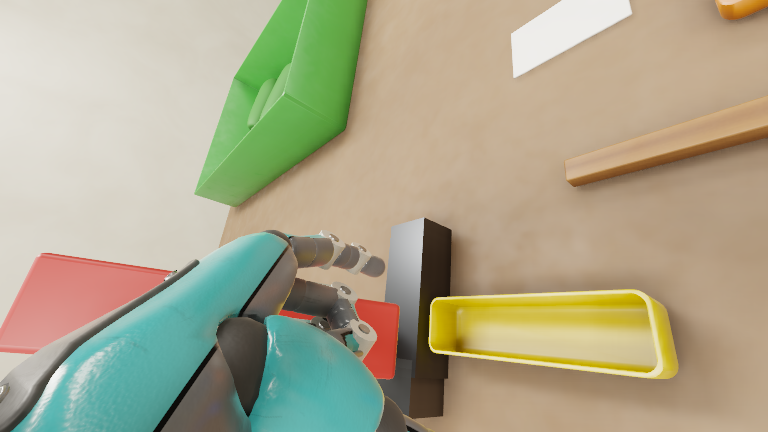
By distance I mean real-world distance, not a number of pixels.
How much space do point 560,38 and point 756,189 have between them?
9.41 inches

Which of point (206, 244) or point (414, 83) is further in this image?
point (206, 244)

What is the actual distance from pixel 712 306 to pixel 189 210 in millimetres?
2344

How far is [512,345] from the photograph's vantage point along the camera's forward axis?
0.297m

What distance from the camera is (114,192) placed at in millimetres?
1829

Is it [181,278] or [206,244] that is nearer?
[181,278]

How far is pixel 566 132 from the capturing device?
32.6 centimetres

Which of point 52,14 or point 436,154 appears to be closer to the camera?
point 436,154

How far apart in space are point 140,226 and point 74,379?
2.287 m

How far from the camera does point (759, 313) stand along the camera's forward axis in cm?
19.6

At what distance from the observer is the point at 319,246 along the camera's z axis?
104mm

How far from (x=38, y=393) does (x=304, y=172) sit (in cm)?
82.1

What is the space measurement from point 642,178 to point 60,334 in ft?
1.225

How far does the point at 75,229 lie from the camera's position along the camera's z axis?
5.544 feet

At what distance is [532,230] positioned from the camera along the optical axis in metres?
0.321

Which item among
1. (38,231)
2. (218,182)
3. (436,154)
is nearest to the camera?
(436,154)

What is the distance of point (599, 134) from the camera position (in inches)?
11.83

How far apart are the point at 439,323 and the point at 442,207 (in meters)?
0.153

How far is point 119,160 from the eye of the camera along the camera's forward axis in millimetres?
1875

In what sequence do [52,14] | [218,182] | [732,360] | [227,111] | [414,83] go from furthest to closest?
[52,14]
[227,111]
[218,182]
[414,83]
[732,360]

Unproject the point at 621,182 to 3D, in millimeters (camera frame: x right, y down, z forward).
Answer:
(200, -28, 274)

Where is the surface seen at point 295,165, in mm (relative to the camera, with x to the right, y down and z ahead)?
(-244, -139, 898)

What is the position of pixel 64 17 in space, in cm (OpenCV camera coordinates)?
(-181.3, -112.7, 184.9)
